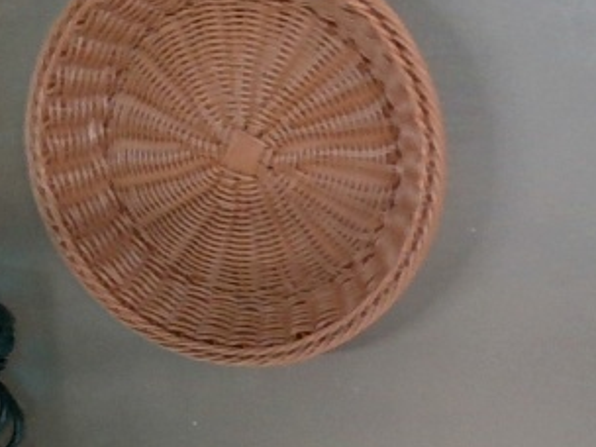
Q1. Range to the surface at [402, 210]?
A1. 522 millimetres.

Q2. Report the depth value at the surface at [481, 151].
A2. 534 millimetres.

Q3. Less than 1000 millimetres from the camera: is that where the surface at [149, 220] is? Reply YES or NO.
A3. YES.

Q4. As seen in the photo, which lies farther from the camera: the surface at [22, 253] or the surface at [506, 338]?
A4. The surface at [22, 253].

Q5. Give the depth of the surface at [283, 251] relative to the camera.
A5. 568 millimetres.

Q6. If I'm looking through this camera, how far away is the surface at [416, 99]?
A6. 479 millimetres.

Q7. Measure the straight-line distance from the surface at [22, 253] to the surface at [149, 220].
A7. 123 millimetres.

